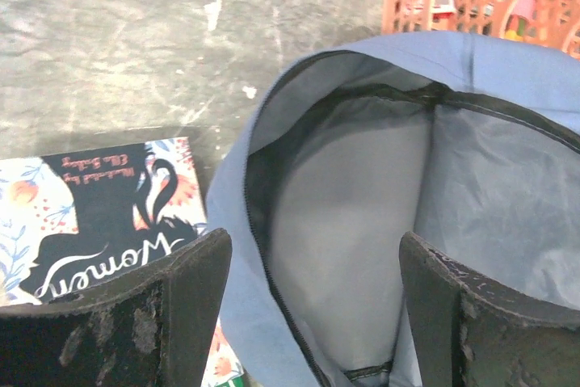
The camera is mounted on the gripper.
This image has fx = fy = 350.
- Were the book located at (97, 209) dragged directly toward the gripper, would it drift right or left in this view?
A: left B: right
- B
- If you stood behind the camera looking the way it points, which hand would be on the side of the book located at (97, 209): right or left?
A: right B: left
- B
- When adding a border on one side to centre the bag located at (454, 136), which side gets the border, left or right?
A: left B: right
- B
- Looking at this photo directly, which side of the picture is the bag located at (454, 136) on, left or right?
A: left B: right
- B
